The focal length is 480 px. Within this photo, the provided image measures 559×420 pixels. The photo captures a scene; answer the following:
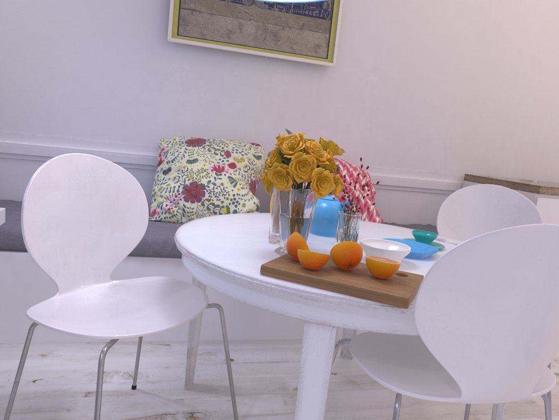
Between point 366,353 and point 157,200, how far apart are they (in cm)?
149

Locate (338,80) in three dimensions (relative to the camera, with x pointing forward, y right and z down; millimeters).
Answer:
(2951, 361, -790)

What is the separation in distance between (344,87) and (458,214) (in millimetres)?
1145

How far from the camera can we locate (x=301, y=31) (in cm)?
278

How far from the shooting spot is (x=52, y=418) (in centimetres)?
154

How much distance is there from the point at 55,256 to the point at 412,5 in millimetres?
2591

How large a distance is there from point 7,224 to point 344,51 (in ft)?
6.73

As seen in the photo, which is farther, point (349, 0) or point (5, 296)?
point (349, 0)

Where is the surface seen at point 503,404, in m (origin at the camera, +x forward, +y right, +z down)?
(1.50, 0.69, 0.60)

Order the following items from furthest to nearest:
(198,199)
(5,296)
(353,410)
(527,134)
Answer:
(527,134)
(198,199)
(5,296)
(353,410)

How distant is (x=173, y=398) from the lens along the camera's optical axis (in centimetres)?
172

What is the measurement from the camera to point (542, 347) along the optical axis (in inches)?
40.1

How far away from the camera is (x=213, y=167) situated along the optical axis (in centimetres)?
245

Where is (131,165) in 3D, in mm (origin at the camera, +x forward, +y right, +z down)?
(2708, -826, -246)

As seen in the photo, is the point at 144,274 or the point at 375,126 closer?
the point at 144,274

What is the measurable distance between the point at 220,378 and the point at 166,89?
1601mm

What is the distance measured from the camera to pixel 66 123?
8.51 feet

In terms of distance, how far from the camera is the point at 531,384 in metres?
1.06

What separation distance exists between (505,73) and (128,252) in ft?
9.26

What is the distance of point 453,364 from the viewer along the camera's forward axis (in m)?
1.01

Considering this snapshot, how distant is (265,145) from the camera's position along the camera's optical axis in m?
2.90

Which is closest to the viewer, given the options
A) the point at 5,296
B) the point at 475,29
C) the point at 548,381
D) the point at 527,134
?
the point at 548,381

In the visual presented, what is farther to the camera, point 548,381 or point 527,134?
point 527,134
